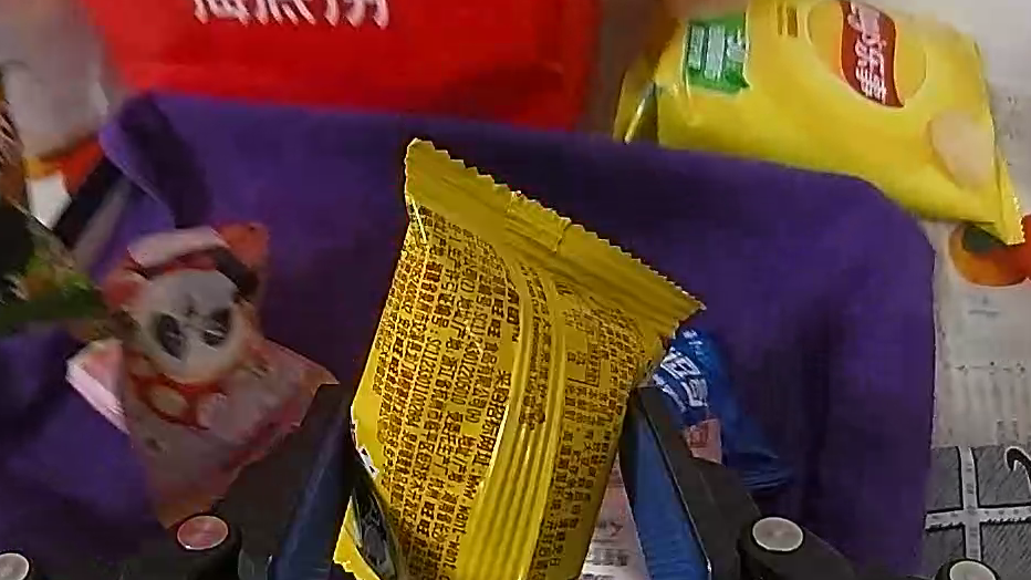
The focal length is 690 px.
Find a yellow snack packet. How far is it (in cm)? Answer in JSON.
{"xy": [510, 416], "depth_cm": 9.0}
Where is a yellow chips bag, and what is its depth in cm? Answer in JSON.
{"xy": [832, 97], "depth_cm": 25.1}
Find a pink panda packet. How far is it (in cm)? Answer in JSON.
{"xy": [201, 373], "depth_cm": 18.7}
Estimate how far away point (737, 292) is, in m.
0.237
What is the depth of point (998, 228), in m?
0.234
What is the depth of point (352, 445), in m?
0.103
